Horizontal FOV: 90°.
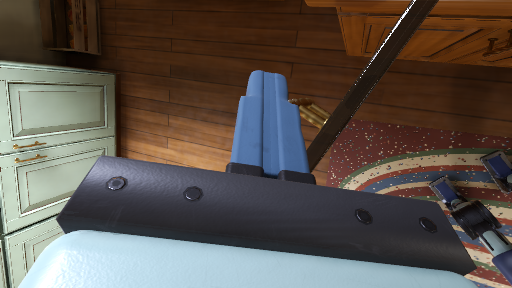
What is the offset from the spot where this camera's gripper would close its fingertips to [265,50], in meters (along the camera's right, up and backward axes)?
(0.041, 0.421, -1.093)

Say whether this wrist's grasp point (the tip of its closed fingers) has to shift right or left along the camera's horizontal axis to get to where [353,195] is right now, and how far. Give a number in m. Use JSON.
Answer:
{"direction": "right", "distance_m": 0.022}

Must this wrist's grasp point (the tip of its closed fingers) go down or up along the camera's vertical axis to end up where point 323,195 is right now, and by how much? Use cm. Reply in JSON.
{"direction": "down", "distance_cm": 4.3}

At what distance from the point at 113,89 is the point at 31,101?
1.337 feet

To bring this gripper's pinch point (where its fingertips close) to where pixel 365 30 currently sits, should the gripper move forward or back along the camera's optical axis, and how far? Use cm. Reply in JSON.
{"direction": "forward", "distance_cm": 43.2}

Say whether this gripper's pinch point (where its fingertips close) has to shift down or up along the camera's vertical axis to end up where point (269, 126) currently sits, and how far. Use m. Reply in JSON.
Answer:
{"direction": "down", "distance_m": 0.022}

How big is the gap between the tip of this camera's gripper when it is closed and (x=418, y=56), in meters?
0.91

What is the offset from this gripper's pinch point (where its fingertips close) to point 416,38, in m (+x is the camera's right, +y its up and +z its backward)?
(0.373, 0.219, -0.456)

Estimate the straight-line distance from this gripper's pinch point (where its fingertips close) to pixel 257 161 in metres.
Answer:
0.07

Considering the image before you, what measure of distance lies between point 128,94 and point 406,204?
5.785 ft

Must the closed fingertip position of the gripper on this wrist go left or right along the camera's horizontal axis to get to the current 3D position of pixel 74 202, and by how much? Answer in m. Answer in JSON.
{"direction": "left", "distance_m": 0.044}

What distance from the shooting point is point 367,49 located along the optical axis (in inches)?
34.20

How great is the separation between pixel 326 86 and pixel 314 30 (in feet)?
0.83

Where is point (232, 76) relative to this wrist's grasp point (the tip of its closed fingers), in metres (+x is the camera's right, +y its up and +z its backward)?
(-0.126, 0.318, -1.177)

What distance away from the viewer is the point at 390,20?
49.0cm

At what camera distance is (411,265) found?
6.0 centimetres

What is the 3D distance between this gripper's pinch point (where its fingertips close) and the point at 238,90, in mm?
1208

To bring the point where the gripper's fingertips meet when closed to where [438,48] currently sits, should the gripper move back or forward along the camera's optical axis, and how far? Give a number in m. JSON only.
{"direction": "forward", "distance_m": 0.559}

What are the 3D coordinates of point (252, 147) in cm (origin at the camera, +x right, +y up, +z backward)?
(-0.1, -0.1, -9.2)

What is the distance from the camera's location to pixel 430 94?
1037 millimetres
